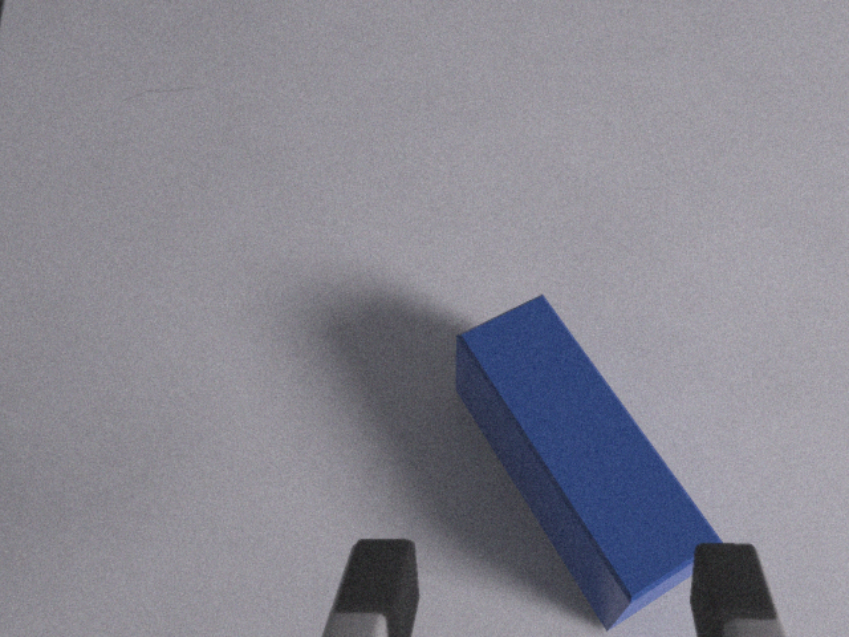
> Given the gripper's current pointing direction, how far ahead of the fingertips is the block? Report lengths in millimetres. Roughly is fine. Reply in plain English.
Moving straight along its axis, the tool tip reaches the level of the block after 76 millimetres.
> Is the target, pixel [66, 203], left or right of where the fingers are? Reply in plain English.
Compared with the jaws, pixel [66, 203] is off to the left.
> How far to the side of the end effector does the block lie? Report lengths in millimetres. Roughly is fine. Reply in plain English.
Centering the tool tip on the block calls for a sideways translation of 7 millimetres to the right.
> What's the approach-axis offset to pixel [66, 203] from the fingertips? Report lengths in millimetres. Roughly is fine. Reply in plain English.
The forward distance from the fingertips along the gripper's pointing direction to pixel [66, 203] is 177 millimetres.
